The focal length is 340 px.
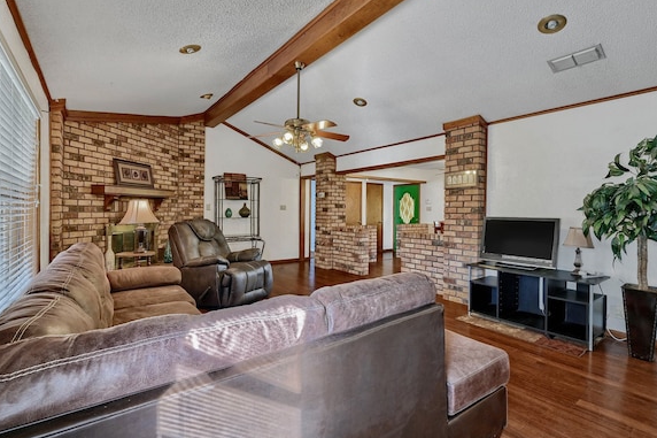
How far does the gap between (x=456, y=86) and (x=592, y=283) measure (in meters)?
2.22

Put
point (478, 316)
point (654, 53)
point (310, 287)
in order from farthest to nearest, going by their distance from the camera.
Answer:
point (310, 287) > point (478, 316) > point (654, 53)

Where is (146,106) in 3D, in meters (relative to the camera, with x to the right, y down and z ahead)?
(-2.46, -1.52, 4.61)

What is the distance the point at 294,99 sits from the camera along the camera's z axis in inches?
186

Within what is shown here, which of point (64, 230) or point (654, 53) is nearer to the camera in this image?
point (654, 53)

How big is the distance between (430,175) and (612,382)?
6.76m

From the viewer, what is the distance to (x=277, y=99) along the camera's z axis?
485 centimetres

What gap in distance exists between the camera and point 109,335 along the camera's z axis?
83 cm

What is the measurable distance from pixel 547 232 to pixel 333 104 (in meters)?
2.94

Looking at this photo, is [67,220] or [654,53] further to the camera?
[67,220]

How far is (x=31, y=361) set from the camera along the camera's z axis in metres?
0.72

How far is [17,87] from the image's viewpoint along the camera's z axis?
2.17 m

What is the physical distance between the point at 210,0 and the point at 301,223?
5.64 metres

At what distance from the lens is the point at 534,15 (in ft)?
8.00

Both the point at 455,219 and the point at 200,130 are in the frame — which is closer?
the point at 455,219

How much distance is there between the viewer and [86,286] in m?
1.62

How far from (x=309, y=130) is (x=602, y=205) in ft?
8.51

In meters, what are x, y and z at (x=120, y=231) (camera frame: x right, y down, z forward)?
(-2.88, 0.17, 4.74)

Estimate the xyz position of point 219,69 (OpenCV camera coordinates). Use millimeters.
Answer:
(-1160, -1596, 3643)

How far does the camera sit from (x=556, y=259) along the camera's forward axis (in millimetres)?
3411

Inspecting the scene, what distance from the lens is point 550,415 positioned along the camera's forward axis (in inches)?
80.7

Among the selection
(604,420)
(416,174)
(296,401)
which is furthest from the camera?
(416,174)

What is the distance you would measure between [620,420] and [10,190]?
378cm
